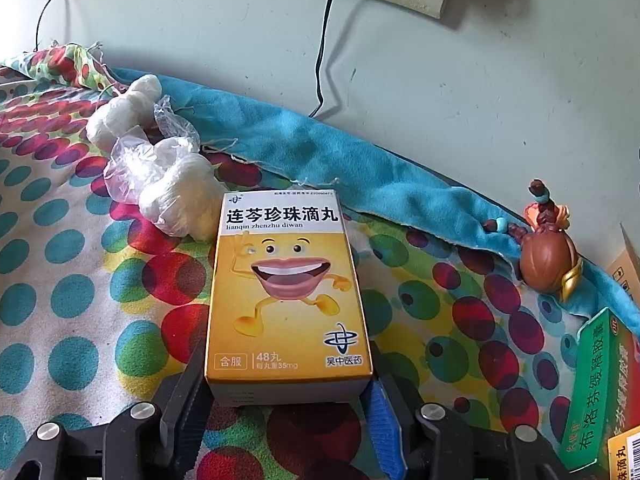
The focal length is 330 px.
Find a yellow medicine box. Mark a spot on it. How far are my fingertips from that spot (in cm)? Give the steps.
Where the fingertips would meet: pixel (292, 350), depth ≈ 12.9 cm
Yellow medicine box: pixel (286, 334), depth ≈ 10.2 cm
Ahead = object depth - fingertip depth = 10.2 - 12.9 = -2.7 cm
Right of the fingertips ≈ -0.2 cm
Down from the fingertips ≈ -1.3 cm
Distance = sqrt(ahead^2 + right^2 + down^2) = sqrt((-2.7)^2 + (-0.2)^2 + (-1.3)^2) = 3.0 cm
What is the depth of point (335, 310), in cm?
10.8
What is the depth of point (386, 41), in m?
0.203
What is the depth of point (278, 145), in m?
0.218
